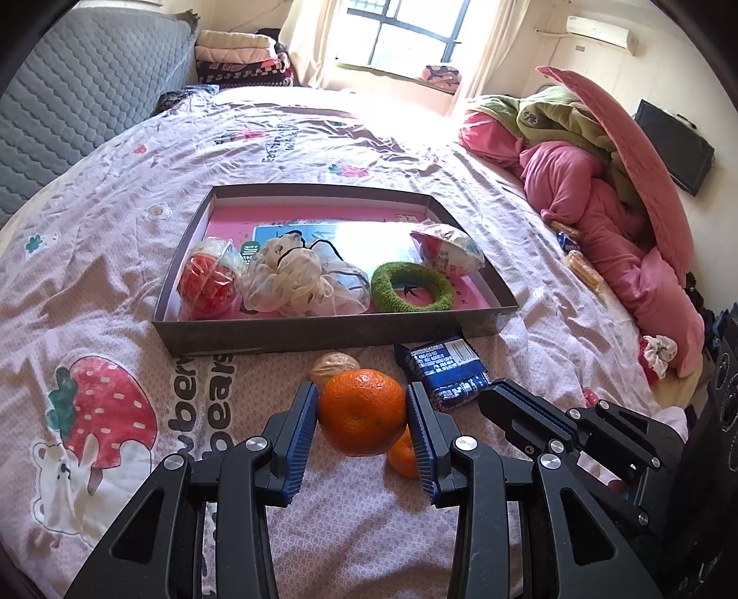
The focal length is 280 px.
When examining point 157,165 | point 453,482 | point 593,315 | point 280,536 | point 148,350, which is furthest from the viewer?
point 157,165

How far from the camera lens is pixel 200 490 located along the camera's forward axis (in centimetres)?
6.1

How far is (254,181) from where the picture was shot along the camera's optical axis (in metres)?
0.376

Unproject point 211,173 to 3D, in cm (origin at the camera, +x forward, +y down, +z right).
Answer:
(35.9, -22.3, -24.0)

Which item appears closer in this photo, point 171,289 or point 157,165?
point 171,289

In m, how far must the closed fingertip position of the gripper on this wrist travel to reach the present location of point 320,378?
0.052

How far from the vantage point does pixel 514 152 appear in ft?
2.425

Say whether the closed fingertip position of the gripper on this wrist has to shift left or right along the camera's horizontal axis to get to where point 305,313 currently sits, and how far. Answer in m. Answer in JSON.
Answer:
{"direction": "left", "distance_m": 0.041}

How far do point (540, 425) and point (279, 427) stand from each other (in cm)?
11.3

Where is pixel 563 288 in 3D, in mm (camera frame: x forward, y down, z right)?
(361, -44, 307)

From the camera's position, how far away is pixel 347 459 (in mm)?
167

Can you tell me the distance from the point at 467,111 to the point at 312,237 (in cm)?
101.1

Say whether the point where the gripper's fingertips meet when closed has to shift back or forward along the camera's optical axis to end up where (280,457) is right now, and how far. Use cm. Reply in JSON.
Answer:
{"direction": "back", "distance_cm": 5.7}

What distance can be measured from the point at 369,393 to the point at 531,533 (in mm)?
78

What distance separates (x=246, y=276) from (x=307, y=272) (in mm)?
49

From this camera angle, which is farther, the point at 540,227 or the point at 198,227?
the point at 540,227

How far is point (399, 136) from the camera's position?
0.670 meters

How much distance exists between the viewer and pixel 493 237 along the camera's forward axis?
388 mm

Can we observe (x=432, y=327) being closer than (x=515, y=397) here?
No

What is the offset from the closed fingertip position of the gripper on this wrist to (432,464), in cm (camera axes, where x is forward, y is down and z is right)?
(-5.8, 0.8, 2.0)

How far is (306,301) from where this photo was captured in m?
0.192

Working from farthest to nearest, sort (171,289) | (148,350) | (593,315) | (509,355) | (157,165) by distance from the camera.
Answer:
1. (157,165)
2. (593,315)
3. (509,355)
4. (171,289)
5. (148,350)

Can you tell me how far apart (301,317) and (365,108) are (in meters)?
1.074

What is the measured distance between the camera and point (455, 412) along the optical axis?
7.85 inches

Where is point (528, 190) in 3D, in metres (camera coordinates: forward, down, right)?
(0.634, -0.345, 0.449)

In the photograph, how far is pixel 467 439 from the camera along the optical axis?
0.260 ft

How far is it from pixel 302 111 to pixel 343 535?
3.125ft
